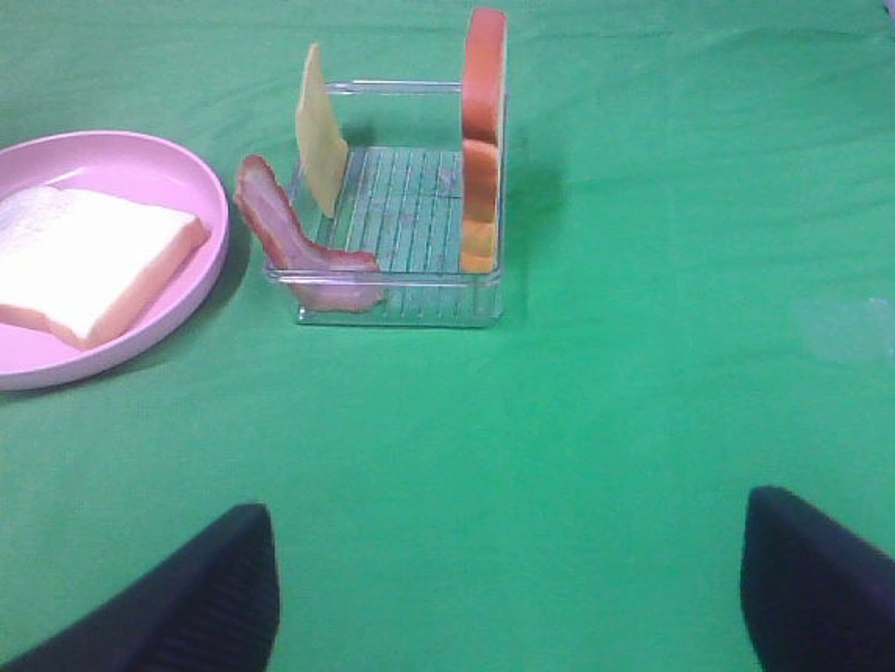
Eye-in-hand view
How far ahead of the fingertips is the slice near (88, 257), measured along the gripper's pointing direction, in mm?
Something like 362 millimeters.
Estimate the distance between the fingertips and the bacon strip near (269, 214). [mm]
I estimate 357 millimeters.
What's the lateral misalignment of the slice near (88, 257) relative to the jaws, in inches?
Roughly 9.4 inches left.
